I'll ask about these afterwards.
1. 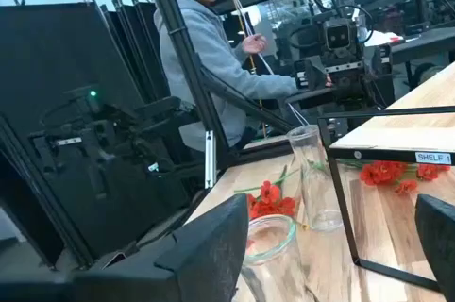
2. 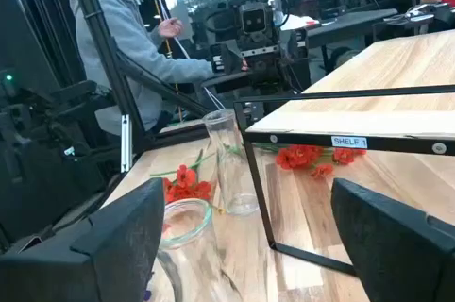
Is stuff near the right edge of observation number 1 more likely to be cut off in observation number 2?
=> no
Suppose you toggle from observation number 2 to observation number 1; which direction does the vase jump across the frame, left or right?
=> right
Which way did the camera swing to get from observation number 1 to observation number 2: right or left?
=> right
